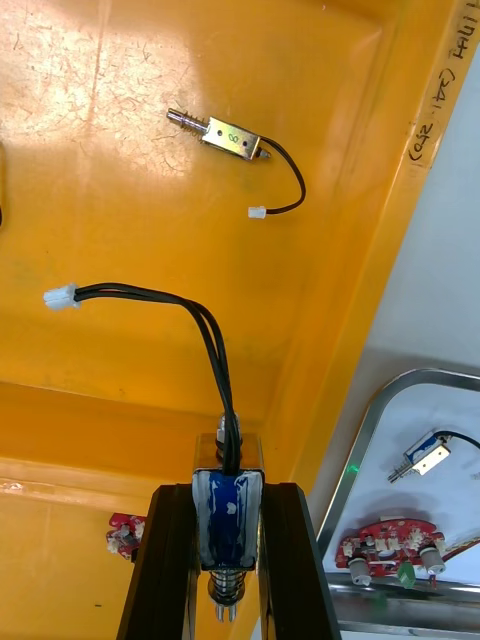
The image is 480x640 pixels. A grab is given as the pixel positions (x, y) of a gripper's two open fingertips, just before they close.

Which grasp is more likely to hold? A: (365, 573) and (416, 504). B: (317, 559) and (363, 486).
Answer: A

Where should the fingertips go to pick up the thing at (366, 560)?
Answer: [[391, 583], [445, 517]]

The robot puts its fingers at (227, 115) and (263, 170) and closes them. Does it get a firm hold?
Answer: No

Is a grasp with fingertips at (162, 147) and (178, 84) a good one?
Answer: Yes

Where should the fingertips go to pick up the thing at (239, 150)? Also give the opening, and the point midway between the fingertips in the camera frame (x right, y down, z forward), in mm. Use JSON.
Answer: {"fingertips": [[227, 172], [237, 109]], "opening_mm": 35, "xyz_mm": [1, -98, 228]}

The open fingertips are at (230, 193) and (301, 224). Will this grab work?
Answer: Yes

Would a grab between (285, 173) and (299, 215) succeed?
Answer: Yes

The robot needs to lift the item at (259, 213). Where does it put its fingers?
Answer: [[265, 178], [282, 227]]

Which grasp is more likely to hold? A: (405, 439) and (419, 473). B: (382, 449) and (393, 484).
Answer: A

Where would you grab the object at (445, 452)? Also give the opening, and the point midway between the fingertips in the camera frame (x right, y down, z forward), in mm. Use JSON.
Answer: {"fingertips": [[380, 458], [470, 441]], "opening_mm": 74, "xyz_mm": [156, 112, 311]}

